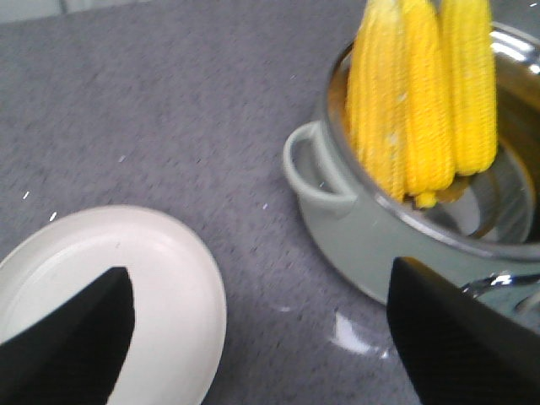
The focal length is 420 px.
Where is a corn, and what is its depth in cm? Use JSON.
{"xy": [466, 18], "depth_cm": 34.6}
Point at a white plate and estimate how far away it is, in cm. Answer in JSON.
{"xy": [173, 358], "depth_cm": 33.1}
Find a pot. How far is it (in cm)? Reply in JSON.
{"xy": [461, 248], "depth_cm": 26.4}
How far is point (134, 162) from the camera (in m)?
0.438
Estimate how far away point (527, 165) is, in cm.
38.1
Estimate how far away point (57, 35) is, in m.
0.540
